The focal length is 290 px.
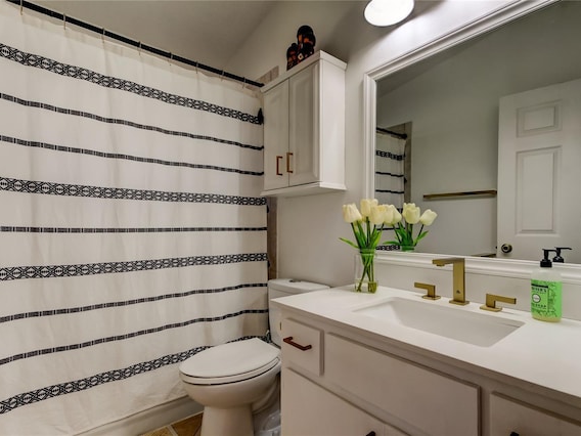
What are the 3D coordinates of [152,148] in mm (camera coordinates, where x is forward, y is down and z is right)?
(1642, -387, -772)

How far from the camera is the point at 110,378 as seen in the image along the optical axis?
149 cm

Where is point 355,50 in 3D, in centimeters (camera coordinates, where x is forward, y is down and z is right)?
(154, -88, 34)

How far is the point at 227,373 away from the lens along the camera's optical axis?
136cm

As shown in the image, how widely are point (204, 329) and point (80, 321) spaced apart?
0.64 metres

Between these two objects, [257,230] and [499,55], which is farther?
[257,230]

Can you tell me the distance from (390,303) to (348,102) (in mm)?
1045

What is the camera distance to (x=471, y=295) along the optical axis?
1091mm

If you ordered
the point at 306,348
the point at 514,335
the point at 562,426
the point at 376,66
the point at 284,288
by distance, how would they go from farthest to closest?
1. the point at 284,288
2. the point at 376,66
3. the point at 306,348
4. the point at 514,335
5. the point at 562,426

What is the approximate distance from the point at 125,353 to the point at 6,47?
150 centimetres

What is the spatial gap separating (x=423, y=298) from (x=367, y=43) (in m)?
1.26

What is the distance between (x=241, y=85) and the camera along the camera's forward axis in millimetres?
2011

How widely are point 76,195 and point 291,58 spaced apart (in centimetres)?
137

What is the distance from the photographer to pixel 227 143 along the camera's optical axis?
191 cm

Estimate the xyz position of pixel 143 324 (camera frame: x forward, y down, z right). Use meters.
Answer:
(1.59, 0.58, -0.80)

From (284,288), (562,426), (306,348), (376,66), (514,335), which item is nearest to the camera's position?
(562,426)

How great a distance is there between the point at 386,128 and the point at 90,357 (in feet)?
6.04

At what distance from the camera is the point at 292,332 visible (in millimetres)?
1053

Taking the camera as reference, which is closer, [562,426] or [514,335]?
[562,426]

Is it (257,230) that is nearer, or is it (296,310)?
(296,310)

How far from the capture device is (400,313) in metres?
1.15

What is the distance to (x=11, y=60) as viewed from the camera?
4.16 ft

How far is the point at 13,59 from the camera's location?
1.27 m
